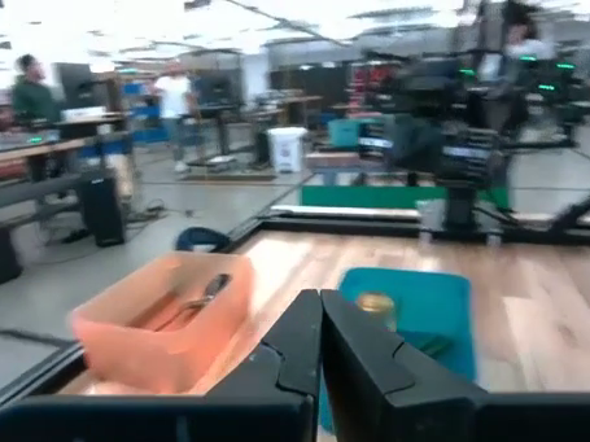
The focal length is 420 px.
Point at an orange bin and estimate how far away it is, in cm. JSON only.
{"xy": [154, 342], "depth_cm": 36.9}
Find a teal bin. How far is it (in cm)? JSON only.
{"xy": [431, 293], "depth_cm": 44.2}
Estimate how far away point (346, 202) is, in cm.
166.8
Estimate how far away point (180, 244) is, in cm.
72.6
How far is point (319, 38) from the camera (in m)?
4.78
